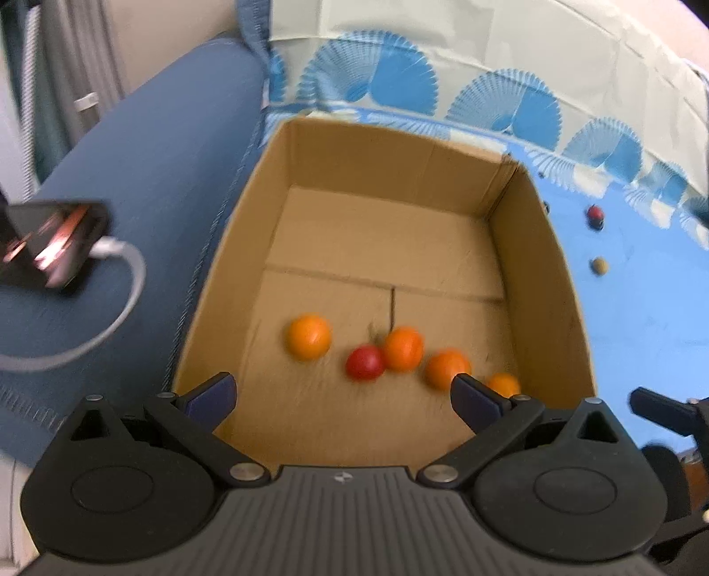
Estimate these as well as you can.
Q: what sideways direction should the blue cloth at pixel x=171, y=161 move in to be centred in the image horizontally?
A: Right
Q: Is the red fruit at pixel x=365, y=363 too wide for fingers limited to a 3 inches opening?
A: No
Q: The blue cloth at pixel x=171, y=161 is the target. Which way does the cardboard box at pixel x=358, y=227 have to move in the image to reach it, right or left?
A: Left
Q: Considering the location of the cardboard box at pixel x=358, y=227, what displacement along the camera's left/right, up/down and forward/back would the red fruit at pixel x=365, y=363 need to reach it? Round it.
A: 0 inches left, then 5 inches up, then 4 inches forward
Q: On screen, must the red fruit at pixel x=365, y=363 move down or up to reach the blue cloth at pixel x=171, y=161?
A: Up
